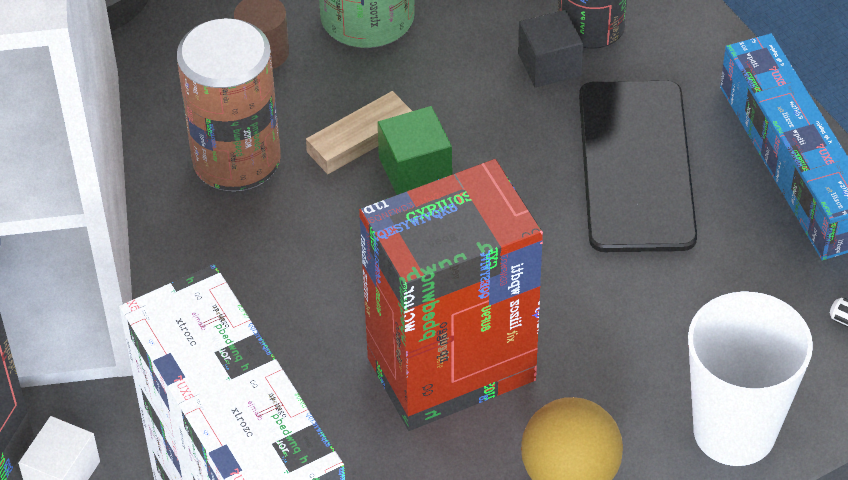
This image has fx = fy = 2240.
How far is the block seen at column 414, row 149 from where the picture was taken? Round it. 1.6 metres
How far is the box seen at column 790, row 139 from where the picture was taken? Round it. 1.6 metres
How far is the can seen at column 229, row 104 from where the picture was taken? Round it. 1.6 metres
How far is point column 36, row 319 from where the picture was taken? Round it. 1.6 metres
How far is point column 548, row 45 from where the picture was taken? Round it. 1.7 metres
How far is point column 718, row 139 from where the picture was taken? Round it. 1.7 metres
